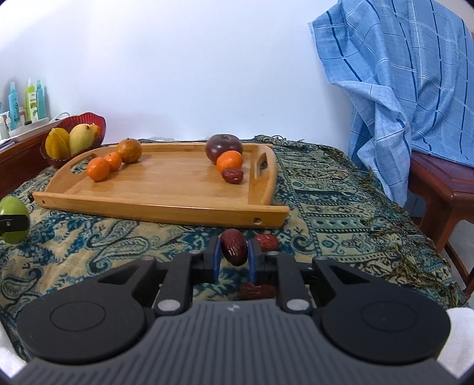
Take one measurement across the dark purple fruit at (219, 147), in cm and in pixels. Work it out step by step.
Real span ≈ 6.2 cm
Edges: (205, 153), (239, 140)
Span in pixels = √((239 - 205)² + (153 - 140)²) = 36 px
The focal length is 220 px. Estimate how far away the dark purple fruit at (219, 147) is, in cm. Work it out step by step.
Depth = focal length · real span / span in pixels = 220 · 6.2 / 36 = 37.9 cm
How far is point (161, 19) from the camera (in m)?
0.527
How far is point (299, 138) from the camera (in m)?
0.680
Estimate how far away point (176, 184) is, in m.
0.309
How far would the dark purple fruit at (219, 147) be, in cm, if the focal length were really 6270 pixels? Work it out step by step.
Depth = focal length · real span / span in pixels = 6270 · 6.2 / 36 = 1079.8 cm
